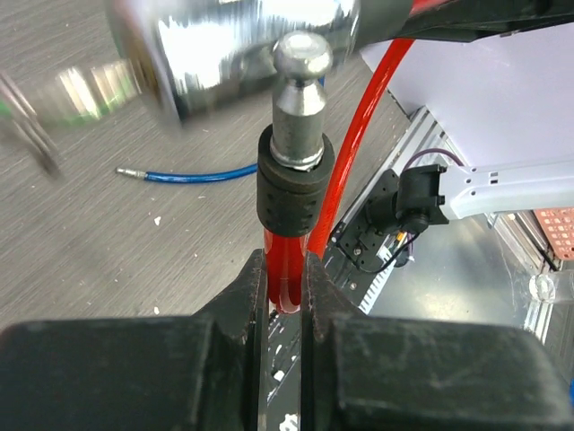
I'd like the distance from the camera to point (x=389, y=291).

approx. 60.0 centimeters

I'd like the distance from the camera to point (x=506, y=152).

approx. 72.7 centimeters

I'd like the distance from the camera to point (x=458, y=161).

approx. 74.3 centimeters

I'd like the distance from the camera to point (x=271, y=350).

approx. 47.1 centimeters

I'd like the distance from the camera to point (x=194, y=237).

approx. 45.0 centimeters

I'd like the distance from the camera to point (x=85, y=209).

approx. 39.3 centimeters

